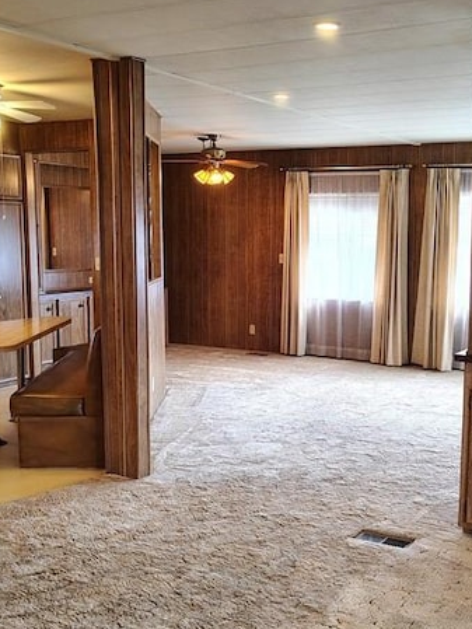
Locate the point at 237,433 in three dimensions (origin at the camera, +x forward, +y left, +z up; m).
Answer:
(5.71, -0.02, -0.89)

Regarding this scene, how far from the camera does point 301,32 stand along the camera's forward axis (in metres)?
3.71

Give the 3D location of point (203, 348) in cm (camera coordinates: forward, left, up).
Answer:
(984, 40, -43)

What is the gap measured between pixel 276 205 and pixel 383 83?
4.39m

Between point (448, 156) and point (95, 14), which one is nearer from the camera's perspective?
point (95, 14)

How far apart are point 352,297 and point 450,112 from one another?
317 cm

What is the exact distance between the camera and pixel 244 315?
965 cm

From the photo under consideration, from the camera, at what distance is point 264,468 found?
4.85m

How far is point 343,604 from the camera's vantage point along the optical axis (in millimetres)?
3032

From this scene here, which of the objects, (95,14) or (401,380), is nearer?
(95,14)

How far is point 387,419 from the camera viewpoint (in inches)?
239

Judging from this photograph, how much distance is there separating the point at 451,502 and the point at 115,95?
2.97 metres

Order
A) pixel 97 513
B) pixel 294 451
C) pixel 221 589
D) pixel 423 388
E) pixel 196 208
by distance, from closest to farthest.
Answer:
pixel 221 589 < pixel 97 513 < pixel 294 451 < pixel 423 388 < pixel 196 208

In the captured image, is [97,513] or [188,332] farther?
[188,332]

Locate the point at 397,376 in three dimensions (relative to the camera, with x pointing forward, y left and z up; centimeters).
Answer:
(788, -168, -64)

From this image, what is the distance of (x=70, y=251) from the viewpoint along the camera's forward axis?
8.17 metres

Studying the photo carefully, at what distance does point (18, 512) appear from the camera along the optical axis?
416 centimetres

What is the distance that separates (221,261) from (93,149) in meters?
5.19

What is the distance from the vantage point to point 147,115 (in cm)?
575

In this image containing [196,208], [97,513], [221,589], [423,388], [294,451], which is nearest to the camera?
[221,589]

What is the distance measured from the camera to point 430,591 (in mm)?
3108

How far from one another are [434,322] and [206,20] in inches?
212

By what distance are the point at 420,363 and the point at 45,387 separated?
4579mm
